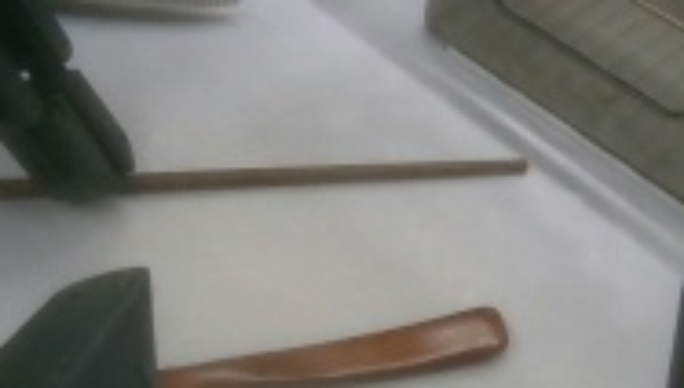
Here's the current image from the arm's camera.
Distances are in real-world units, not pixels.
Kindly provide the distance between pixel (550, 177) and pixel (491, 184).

roughly 2.1 centimeters

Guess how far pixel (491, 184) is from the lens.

Maybe 27.9 centimeters.

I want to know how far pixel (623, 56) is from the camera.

25.9 centimeters or so.

